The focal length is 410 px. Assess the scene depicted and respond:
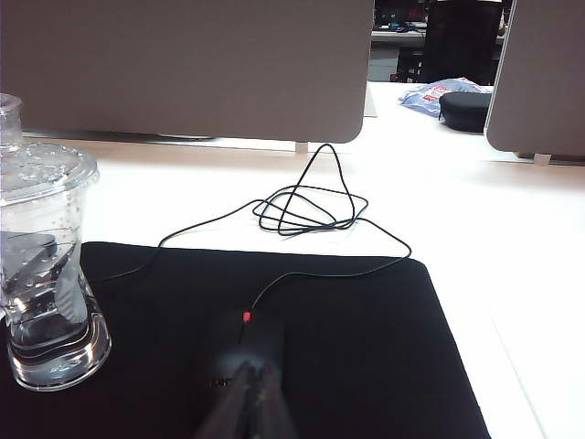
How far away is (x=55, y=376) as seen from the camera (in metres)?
0.271

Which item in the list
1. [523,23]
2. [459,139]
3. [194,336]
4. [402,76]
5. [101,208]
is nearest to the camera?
[194,336]

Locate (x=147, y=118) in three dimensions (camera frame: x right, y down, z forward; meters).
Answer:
(-0.262, -0.174, 0.728)

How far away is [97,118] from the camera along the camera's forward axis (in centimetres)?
73.8

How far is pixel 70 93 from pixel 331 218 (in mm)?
524

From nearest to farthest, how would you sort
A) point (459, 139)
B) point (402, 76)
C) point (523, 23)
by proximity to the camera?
point (523, 23), point (459, 139), point (402, 76)

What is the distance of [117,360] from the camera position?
0.978 feet

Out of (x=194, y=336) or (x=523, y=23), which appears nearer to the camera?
(x=194, y=336)

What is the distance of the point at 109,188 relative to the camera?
1.888 feet

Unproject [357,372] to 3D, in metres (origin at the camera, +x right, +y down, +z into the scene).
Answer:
(0.042, 0.109, 0.294)

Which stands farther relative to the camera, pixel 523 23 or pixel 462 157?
pixel 462 157

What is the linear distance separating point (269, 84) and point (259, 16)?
0.326 feet

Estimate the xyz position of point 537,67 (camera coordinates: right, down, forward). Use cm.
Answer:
(36.4, -22.9, 63.3)

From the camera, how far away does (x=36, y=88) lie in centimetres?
71.9

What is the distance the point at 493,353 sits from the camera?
0.318 meters

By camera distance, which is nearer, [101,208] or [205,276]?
[205,276]

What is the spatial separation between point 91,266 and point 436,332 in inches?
12.55

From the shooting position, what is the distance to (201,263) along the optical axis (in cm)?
41.0

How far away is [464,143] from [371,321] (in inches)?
22.84

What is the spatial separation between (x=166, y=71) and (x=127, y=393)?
55.3cm

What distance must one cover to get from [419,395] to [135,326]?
21.7cm

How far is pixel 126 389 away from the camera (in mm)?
277

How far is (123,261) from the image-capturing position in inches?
16.17
